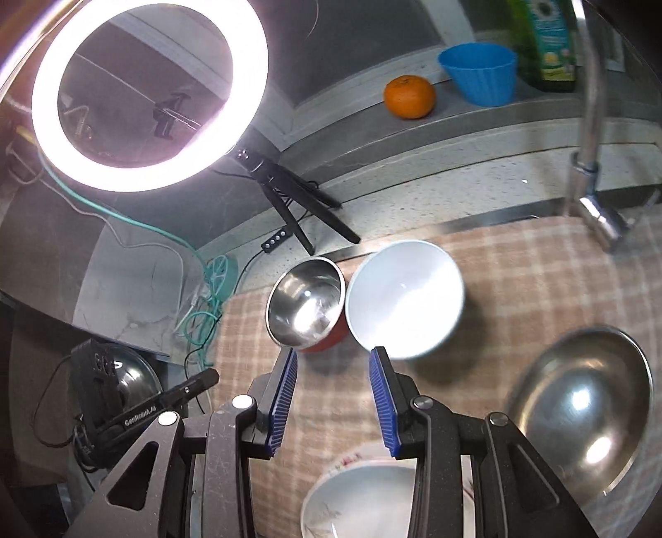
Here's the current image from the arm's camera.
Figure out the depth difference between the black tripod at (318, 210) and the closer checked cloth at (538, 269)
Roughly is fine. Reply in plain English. It's 13 cm farther away.
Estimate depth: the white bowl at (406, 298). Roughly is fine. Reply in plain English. Somewhere near 21 cm.
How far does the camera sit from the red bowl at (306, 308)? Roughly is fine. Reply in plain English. 31 cm or so.
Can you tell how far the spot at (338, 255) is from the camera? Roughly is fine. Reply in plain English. Roughly 38 cm.
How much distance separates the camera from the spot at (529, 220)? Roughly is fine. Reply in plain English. About 20 cm.
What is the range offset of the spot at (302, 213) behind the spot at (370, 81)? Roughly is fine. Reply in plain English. 14 cm.
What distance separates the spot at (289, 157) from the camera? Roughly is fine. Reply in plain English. 41 cm, roughly.
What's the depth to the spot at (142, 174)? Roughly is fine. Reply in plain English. About 21 cm.
